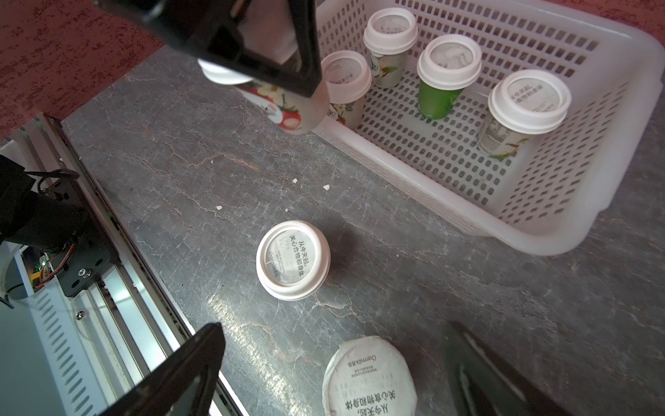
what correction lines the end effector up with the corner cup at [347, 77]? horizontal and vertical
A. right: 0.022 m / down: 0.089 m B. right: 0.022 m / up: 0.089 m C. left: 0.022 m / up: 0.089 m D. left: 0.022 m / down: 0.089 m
B. right: 0.022 m / up: 0.089 m
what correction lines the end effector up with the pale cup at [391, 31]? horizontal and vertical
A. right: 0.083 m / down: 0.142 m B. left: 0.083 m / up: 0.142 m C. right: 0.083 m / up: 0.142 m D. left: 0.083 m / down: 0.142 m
C. right: 0.083 m / up: 0.142 m
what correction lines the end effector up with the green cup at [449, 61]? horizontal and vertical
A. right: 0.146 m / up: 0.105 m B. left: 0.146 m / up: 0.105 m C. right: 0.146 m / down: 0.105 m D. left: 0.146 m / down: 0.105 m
A. right: 0.146 m / up: 0.105 m
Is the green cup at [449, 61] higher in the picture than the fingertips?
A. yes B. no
A. yes
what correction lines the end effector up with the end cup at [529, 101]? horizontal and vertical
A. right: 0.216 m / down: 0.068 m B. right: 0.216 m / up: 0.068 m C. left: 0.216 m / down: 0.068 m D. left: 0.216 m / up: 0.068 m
B. right: 0.216 m / up: 0.068 m
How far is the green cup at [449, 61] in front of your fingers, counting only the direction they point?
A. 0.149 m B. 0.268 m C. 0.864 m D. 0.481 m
B. 0.268 m
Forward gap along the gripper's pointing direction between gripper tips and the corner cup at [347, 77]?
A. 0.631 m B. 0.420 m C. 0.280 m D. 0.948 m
C. 0.280 m
